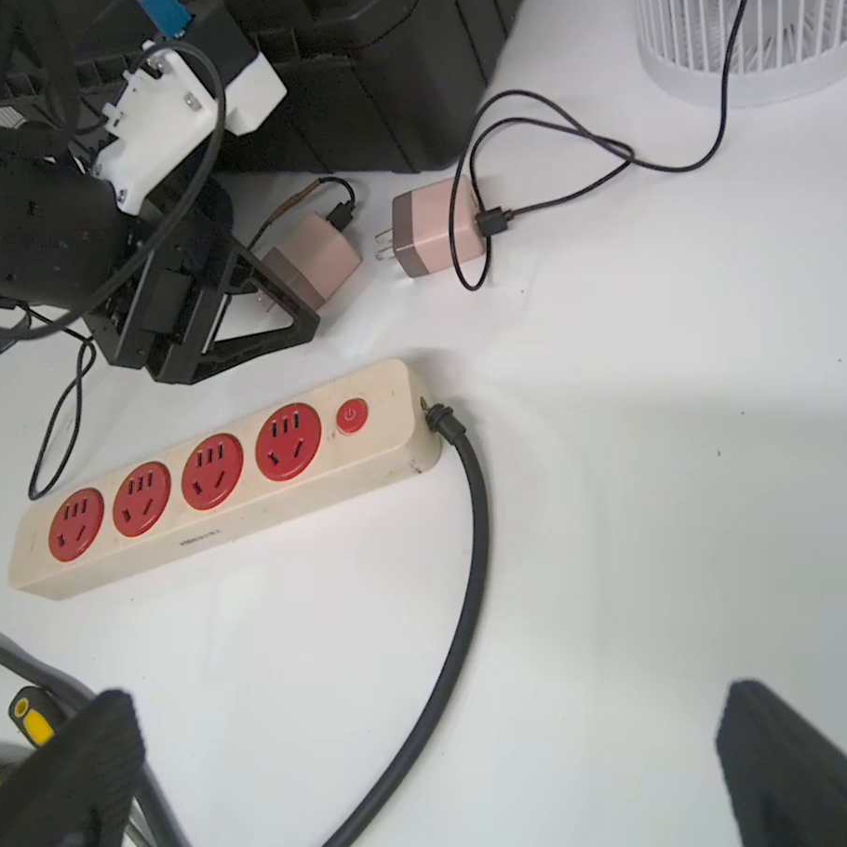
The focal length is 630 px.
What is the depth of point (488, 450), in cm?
29.3
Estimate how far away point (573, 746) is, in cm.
22.4
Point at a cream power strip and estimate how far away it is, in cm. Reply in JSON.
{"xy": [349, 437], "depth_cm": 29.3}
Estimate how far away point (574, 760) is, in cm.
22.2
